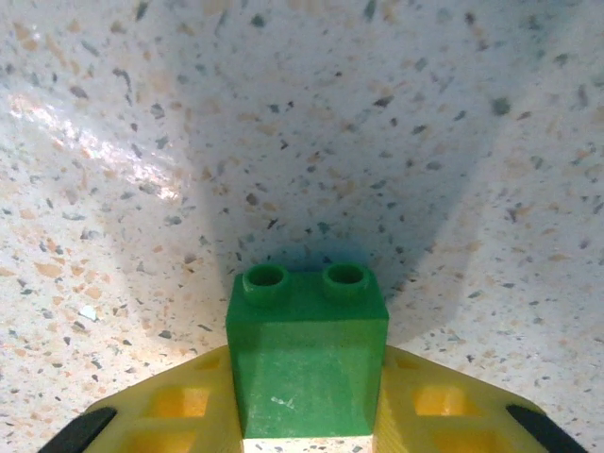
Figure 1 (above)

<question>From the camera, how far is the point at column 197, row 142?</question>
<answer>The depth is 7 cm.</answer>
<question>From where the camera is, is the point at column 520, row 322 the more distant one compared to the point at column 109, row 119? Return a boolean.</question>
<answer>true</answer>
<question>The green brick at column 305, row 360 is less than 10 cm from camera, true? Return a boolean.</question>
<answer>true</answer>
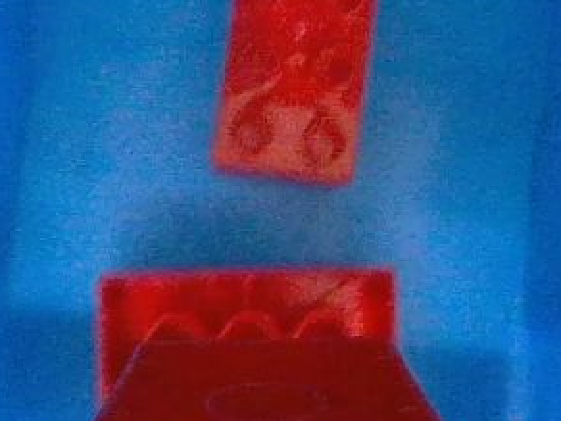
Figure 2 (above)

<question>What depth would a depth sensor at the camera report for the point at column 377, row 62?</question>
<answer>19 cm from the camera.</answer>
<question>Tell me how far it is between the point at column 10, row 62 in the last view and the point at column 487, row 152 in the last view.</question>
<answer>About 12 cm, straight-line.</answer>
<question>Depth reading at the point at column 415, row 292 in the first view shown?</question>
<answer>9 cm.</answer>
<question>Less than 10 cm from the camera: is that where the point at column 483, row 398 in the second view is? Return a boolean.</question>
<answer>false</answer>
